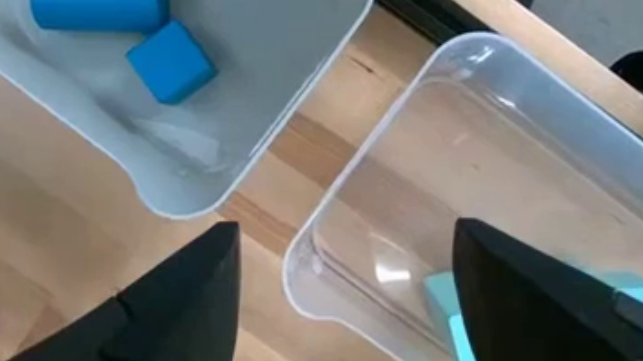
the blue block near <168, 58> forward separation from the jaw tips along the gripper's pointing direction:
18.9 cm
end effector lateral offset to the blue block near <168, 58>:
left: 7.5 cm
